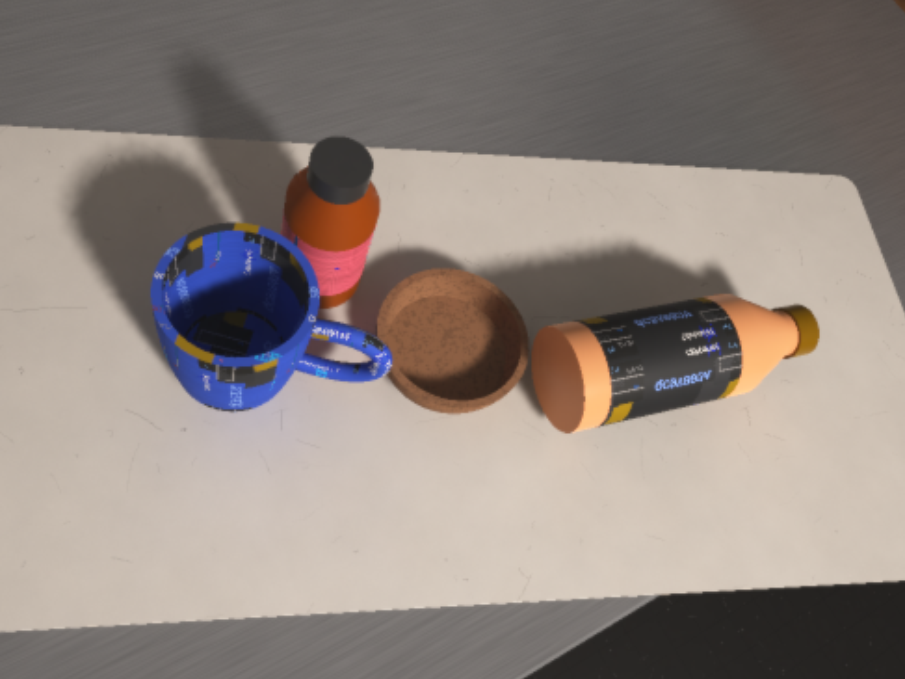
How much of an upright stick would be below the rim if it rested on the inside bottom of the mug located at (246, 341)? 67 mm
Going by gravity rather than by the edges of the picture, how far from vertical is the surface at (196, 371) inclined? 3 degrees
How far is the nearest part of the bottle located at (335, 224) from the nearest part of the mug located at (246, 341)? 10 mm
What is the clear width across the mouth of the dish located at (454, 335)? 76 mm
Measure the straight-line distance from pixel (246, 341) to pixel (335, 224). 88 mm
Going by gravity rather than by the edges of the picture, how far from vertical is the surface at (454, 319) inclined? 90 degrees
